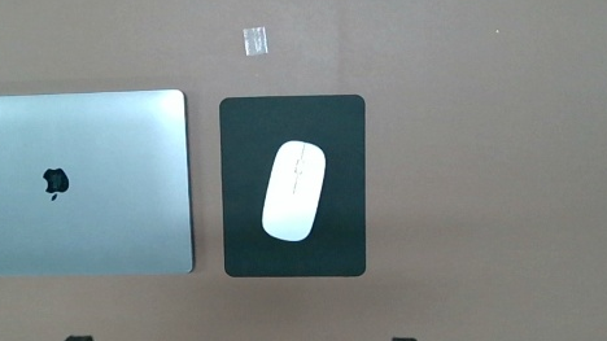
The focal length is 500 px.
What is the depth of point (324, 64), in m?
0.557
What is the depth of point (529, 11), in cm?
53.8
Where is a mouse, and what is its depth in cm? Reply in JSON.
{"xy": [295, 189], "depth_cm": 55.7}
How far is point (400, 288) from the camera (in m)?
0.578
